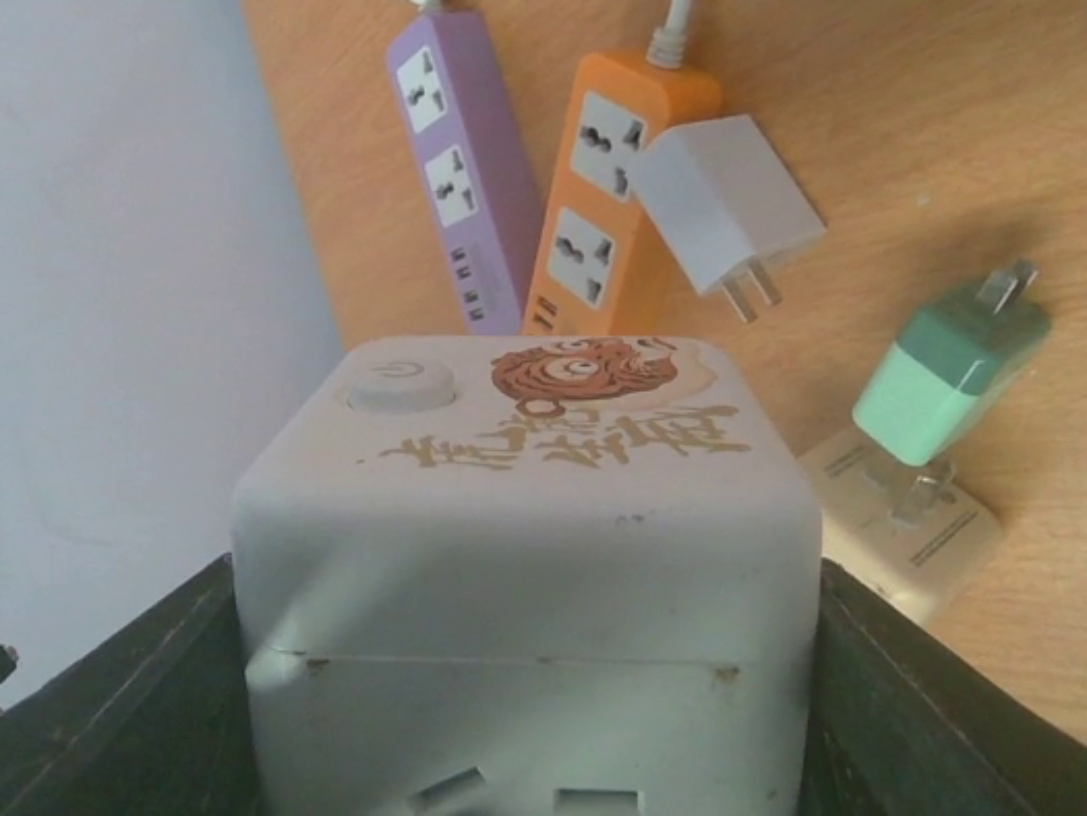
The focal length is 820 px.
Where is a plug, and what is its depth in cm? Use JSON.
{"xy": [711, 183], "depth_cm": 25.8}
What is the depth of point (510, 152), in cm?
39.0
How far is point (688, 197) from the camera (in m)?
0.263
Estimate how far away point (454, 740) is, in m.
0.076
